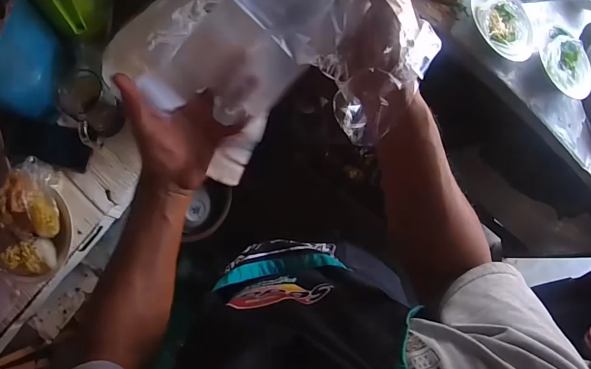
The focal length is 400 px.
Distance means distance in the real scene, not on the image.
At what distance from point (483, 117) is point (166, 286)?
0.782m

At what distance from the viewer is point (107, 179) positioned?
1.980 feet

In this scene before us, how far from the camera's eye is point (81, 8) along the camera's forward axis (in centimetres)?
48.1

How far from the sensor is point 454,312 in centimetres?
32.1

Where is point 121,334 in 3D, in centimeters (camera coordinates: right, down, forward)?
(-18.2, 17.3, 38.8)

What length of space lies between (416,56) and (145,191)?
304mm

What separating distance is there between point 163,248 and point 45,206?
0.233 metres

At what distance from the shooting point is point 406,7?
0.334m

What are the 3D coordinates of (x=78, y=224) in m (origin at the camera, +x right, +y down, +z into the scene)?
(-0.360, 0.076, 0.597)

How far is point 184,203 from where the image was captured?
42.6cm

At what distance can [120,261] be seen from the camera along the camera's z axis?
15.74 inches

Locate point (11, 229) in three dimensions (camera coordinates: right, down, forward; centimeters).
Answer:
(-41.7, 8.3, 48.3)

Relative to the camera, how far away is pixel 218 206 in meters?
1.278

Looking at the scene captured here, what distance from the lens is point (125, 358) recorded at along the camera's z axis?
15.21 inches

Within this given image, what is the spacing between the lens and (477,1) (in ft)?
2.227
